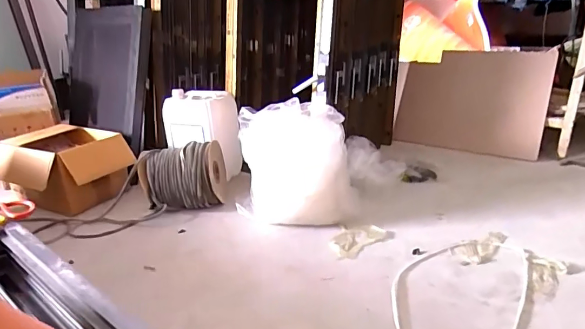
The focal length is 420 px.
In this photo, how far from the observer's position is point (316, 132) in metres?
1.42

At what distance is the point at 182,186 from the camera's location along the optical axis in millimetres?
1607

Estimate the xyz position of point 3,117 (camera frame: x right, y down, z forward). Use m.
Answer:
(-1.394, -0.227, 2.025)

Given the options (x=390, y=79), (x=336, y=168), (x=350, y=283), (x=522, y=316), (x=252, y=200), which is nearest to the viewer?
(x=522, y=316)

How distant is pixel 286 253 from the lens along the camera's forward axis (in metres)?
1.31

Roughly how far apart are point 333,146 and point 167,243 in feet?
2.22

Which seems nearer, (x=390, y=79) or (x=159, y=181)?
(x=159, y=181)

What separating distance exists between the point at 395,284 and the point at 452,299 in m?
0.15

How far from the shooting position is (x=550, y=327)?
100.0cm

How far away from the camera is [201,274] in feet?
4.06

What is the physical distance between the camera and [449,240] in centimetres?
135.8

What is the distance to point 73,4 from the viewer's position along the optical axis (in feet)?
8.12

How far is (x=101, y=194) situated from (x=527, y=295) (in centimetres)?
158.1

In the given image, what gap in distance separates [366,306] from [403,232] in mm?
440

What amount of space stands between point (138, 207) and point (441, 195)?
1295 millimetres

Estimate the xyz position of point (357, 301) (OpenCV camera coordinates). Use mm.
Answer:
(171, 363, 1109)

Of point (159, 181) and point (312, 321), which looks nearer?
point (312, 321)

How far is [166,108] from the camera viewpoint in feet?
6.12

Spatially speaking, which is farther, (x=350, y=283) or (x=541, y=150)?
(x=541, y=150)

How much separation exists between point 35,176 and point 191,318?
1010mm

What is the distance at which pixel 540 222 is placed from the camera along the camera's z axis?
145.6 cm

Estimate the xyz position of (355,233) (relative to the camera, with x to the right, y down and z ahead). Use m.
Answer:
(0.214, 0.233, 1.426)

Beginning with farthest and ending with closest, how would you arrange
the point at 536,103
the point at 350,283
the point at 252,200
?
the point at 536,103 > the point at 252,200 > the point at 350,283
